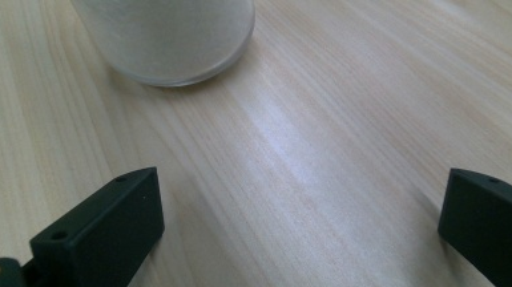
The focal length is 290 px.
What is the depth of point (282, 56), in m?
0.192
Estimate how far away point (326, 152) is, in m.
0.158
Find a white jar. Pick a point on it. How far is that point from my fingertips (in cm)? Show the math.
Where the fingertips would meet: pixel (296, 176), depth ~ 11.2 cm
White jar: pixel (168, 40), depth ~ 14.3 cm
Forward = object depth - fingertip depth = 14.3 - 11.2 = 3.1 cm
Right of the fingertips ~ -6.1 cm
Down from the fingertips ~ -6.6 cm
Straight-line distance = sqrt(forward**2 + right**2 + down**2) = sqrt(3.1**2 + (-6.1)**2 + (-6.6)**2) = 9.5 cm
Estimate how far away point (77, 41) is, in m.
0.196
